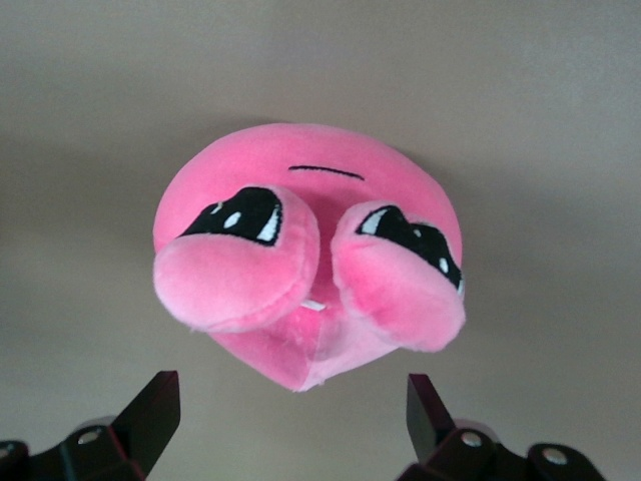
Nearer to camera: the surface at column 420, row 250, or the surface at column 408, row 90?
surface at column 420, row 250
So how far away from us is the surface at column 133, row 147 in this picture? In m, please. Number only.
0.289
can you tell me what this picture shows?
a pink plush toy with big bulging eyes lies on a plain greyish surface, with two dark gripper fingers at the bottom of the view.
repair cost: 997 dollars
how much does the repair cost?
the repair costs 997 dollars.
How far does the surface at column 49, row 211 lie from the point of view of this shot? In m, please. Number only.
0.313
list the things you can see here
a pink plush toy, a plain grey surface and two black gripper fingers.
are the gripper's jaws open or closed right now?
they're open
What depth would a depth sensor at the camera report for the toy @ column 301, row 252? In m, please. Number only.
0.138
